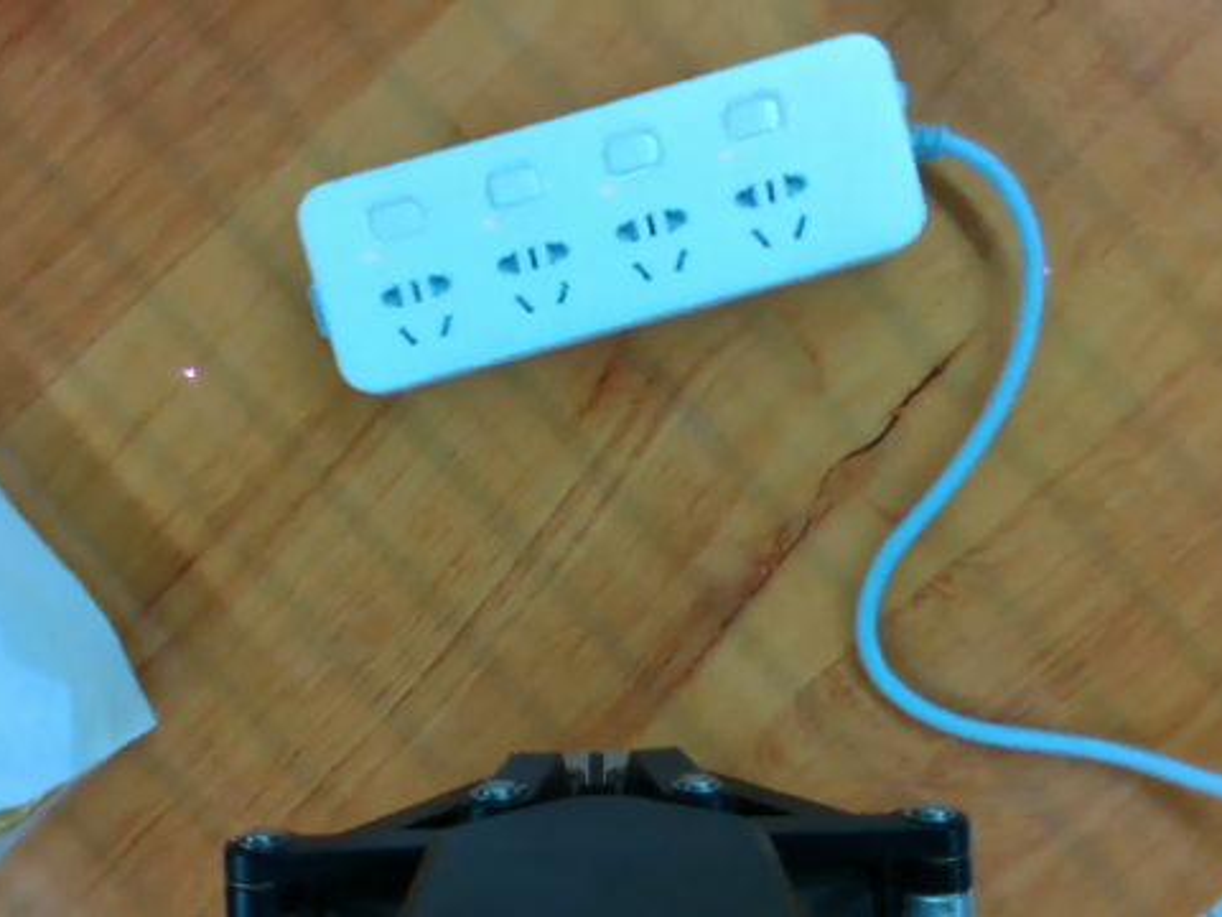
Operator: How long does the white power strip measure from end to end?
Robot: 21.0 cm.
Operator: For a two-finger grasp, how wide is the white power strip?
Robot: 7.4 cm.
